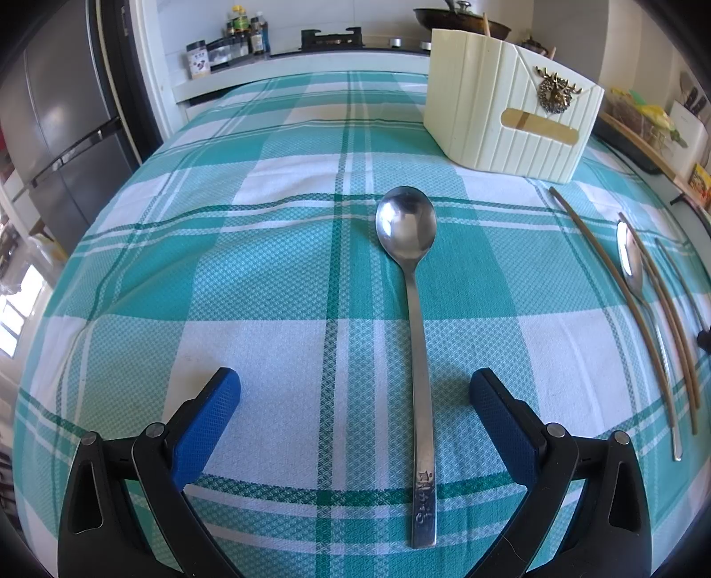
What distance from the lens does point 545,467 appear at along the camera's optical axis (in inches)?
1.90

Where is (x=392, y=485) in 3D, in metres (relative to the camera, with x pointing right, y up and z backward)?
(0.015, -0.072, -0.084)

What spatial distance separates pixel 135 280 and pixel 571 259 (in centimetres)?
30.2

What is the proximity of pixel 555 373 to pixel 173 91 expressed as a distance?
2.790ft

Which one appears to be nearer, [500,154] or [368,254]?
[368,254]

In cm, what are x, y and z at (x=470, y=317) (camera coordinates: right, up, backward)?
(5.8, -1.1, -12.6)

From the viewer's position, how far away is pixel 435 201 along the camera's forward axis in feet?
0.58

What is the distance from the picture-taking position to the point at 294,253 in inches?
5.91

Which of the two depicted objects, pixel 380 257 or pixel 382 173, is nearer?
pixel 380 257

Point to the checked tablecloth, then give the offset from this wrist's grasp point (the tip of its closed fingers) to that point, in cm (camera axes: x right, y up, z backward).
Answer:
(249, 276), offset (-5.6, 4.5, -1.1)

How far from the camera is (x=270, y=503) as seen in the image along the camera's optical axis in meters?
0.08

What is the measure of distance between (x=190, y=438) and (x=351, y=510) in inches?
2.45

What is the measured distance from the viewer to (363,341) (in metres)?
0.12

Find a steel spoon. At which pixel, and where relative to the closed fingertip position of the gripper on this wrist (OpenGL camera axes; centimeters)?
[416,320], offset (2.9, 2.3, 0.7)

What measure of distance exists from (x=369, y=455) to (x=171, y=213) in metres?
0.22

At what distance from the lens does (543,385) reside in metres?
0.10

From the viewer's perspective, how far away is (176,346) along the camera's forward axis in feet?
0.38

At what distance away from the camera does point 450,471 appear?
86 mm

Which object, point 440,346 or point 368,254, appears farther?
point 368,254
